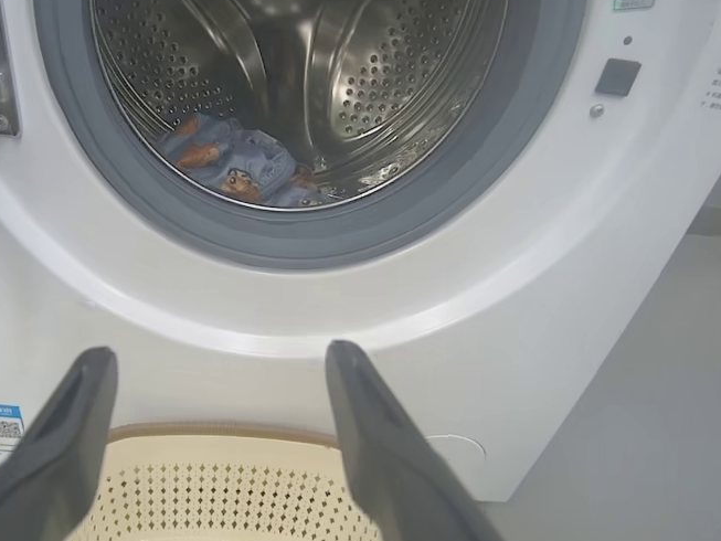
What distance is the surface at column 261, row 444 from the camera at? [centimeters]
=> Around 47.6 cm
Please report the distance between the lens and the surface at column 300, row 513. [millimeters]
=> Around 515 mm
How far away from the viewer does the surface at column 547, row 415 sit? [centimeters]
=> Around 52.3 cm
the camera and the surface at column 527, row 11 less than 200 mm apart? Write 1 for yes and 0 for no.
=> 0
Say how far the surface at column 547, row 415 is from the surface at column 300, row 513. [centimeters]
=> Around 23.9 cm
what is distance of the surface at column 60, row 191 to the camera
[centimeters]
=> Around 34.7 cm
